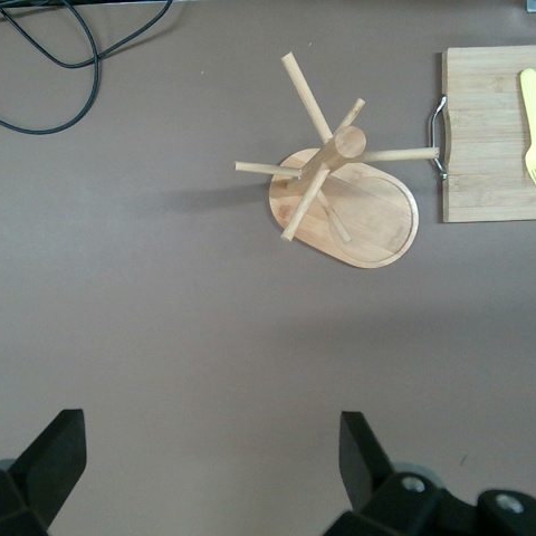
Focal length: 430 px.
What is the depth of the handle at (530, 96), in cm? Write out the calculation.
Actual size ~ 10.3 cm
Edges: (527, 68), (535, 144)
Size in pixels = sqrt((535 - 527)**2 + (144 - 68)**2) = 76 px
Distance from the camera = focal length * actual size / size in pixels = 430 * 10.3 / 76 = 58.3 cm
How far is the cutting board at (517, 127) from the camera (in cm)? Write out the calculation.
Actual size ~ 23.8 cm
Edges: (517, 46), (518, 219)
Size in pixels = sqrt((518 - 517)**2 + (219 - 46)**2) = 173 px
Distance from the camera = focal length * actual size / size in pixels = 430 * 23.8 / 173 = 59.2 cm
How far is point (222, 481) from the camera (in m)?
0.65
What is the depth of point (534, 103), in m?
0.59
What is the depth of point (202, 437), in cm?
64.0
